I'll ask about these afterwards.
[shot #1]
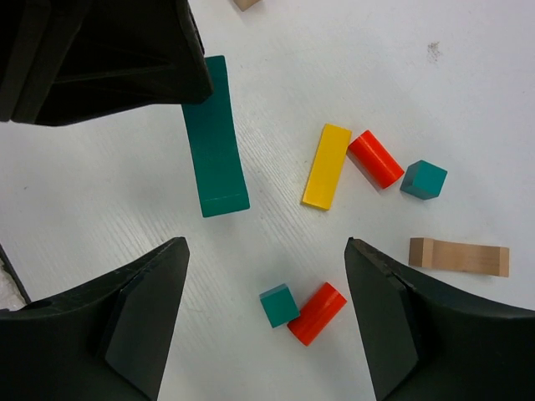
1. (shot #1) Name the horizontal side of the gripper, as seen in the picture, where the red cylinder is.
Right
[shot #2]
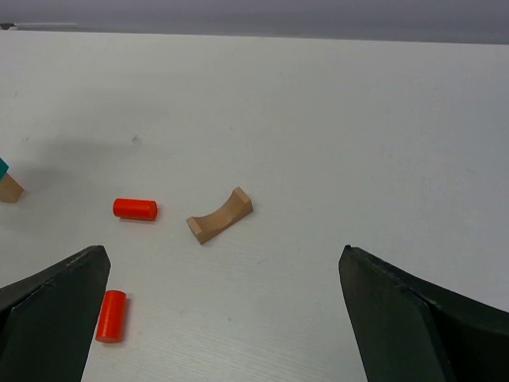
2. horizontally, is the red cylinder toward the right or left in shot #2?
Left
